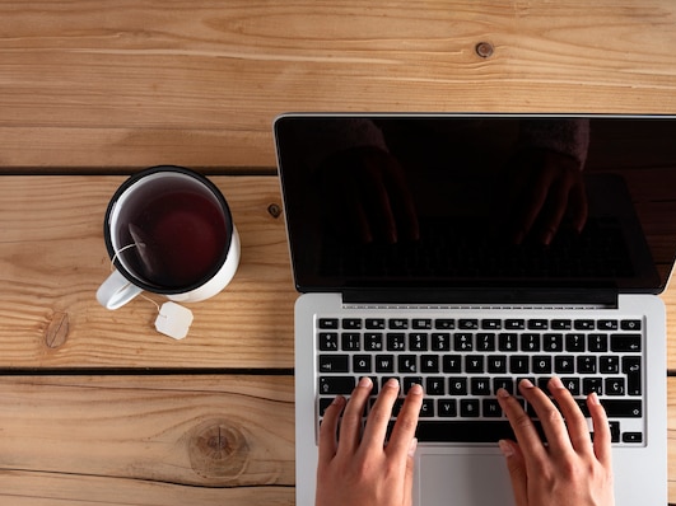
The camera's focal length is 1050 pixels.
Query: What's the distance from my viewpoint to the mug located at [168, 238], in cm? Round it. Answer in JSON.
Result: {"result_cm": 83}
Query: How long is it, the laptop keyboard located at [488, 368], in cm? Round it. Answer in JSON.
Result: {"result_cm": 26}
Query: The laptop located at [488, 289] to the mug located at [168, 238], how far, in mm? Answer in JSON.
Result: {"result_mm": 257}
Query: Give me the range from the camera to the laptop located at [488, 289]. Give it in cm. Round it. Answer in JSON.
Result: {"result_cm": 85}
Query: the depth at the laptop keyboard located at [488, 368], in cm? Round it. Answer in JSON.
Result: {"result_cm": 85}
